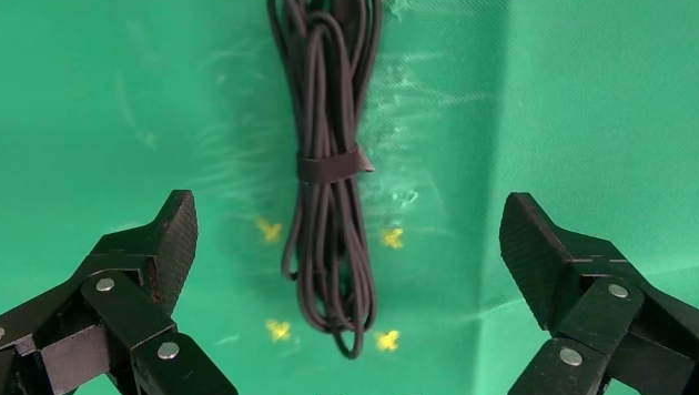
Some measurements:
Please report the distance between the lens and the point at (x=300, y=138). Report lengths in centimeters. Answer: 22.3 cm.
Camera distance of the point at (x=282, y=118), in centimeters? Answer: 22.5 cm.
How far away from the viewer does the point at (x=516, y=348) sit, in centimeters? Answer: 26.4 cm.
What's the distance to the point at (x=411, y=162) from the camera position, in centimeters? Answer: 22.9 cm.
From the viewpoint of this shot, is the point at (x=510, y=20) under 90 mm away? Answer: No.
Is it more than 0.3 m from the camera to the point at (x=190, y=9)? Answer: No.
